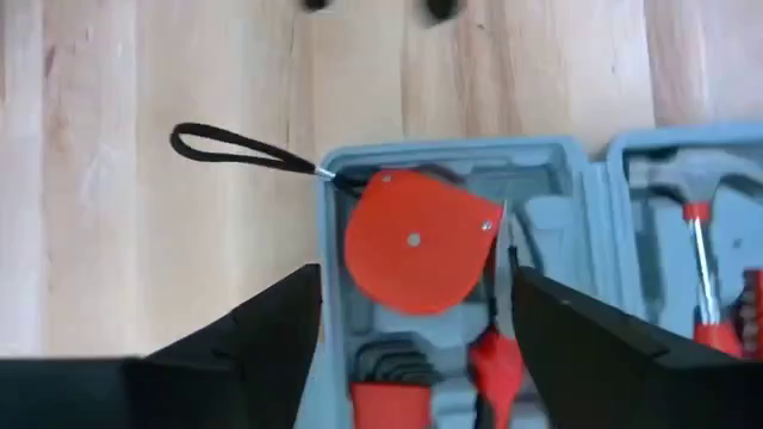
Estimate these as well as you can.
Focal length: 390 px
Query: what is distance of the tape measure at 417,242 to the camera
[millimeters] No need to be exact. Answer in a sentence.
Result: The tape measure at 417,242 sits about 162 millimeters away.
